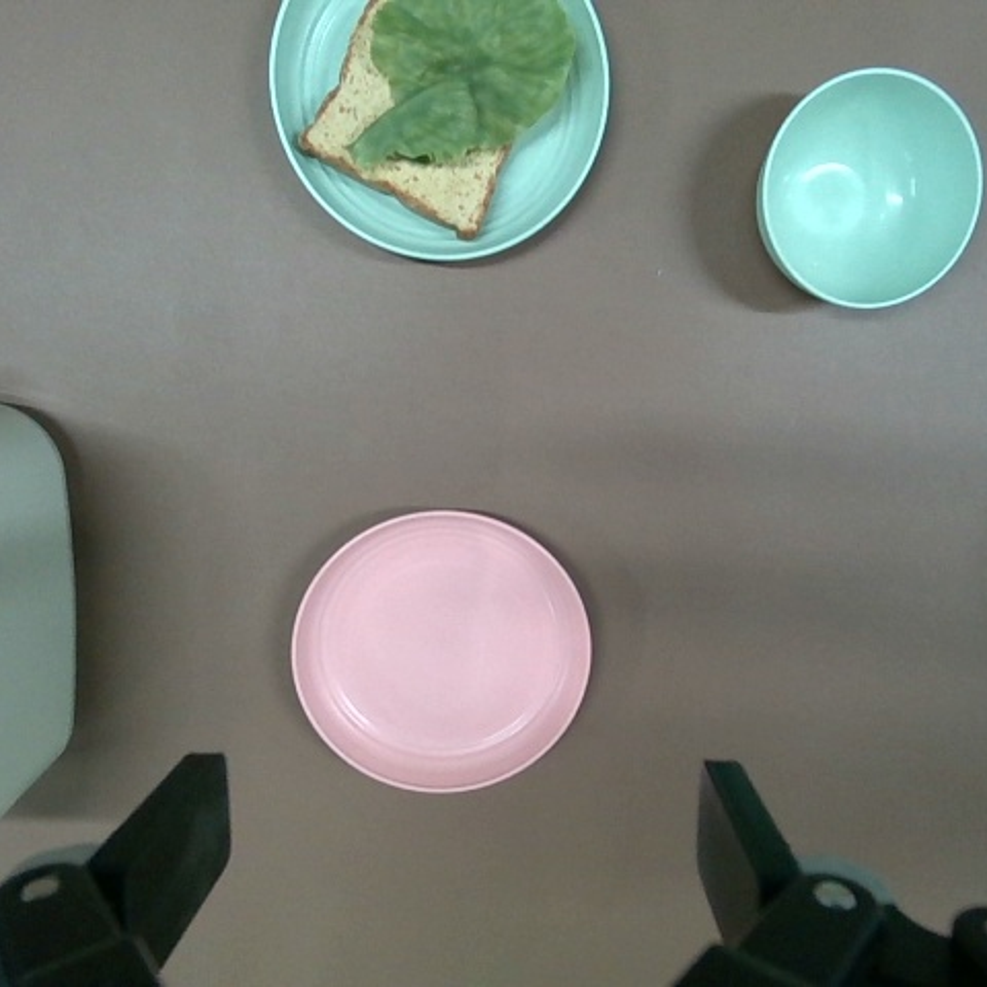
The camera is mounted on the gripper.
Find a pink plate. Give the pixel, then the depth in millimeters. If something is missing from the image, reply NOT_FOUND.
[443, 650], 554 millimetres
